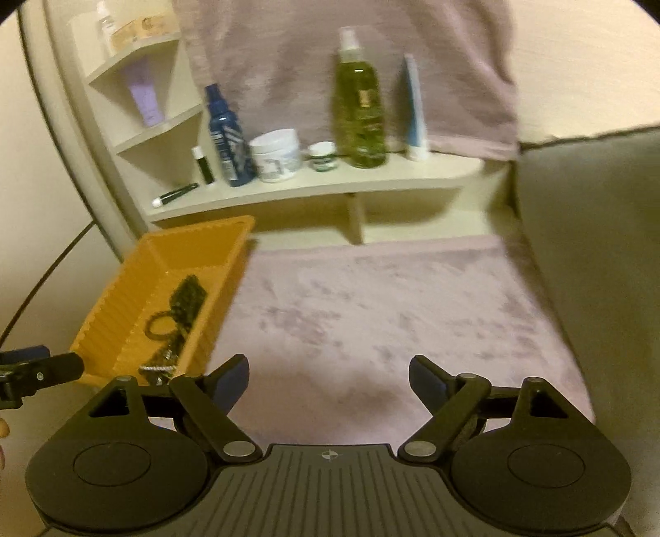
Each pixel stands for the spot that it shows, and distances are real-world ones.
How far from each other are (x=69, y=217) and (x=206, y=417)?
665 millimetres

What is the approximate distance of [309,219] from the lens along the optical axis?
51.1cm

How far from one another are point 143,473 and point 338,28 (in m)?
0.430

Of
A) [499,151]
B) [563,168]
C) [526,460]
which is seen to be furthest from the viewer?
[499,151]

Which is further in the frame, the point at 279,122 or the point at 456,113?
the point at 279,122

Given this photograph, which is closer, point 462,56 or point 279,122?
point 462,56

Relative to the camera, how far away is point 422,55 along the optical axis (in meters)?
0.294

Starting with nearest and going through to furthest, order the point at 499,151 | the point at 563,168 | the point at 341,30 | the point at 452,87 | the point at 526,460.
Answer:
the point at 526,460 → the point at 563,168 → the point at 341,30 → the point at 452,87 → the point at 499,151

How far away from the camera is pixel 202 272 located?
1.490 feet

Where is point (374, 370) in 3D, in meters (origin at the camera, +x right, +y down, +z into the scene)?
(0.044, 0.083, 0.285)

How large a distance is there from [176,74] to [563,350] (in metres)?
0.629

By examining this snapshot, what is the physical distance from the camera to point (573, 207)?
0.765ft

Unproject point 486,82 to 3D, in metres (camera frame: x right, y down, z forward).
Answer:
(0.202, -0.257, 0.296)

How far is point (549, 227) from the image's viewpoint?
27.9 centimetres

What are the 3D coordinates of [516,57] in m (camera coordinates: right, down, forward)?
(0.267, -0.320, 0.287)

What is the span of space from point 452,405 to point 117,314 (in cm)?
45.6

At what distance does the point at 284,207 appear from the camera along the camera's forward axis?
50.5cm

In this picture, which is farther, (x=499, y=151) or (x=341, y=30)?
(x=499, y=151)

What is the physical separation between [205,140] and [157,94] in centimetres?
12.0

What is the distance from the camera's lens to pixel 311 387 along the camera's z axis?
0.939 feet

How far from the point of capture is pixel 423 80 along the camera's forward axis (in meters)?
0.318

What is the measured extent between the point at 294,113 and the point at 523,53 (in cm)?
35.2

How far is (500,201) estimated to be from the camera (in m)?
0.429
